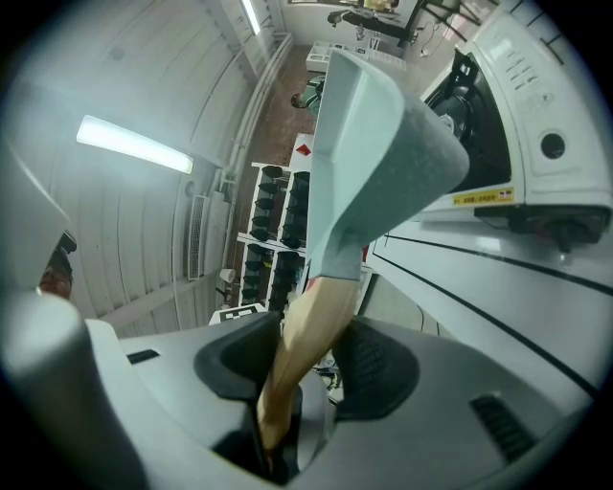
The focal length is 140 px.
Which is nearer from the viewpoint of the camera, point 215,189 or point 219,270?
point 215,189

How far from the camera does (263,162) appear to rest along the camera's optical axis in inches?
90.17

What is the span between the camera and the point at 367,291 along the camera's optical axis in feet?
6.533

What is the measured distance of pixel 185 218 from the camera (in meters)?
1.725

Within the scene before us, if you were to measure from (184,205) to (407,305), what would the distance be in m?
2.926

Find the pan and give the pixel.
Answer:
(375,154)

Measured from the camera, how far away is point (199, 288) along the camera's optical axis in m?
2.322

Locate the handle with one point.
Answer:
(308,330)

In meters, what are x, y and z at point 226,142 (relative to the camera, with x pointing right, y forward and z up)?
(-1.383, 1.991, 1.748)

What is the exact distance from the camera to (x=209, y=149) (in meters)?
1.723

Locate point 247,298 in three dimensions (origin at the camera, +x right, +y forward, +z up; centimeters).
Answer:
(-85.8, 192.7, -78.5)

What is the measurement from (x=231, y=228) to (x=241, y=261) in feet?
2.090

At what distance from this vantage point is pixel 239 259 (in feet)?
8.249

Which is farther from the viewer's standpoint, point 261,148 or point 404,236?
point 261,148

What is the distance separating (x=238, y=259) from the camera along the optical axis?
2517 millimetres

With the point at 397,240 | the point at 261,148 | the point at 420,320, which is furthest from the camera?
the point at 261,148

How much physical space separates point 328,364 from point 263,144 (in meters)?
4.088

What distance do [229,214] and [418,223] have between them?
2604 mm

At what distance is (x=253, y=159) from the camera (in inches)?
90.16
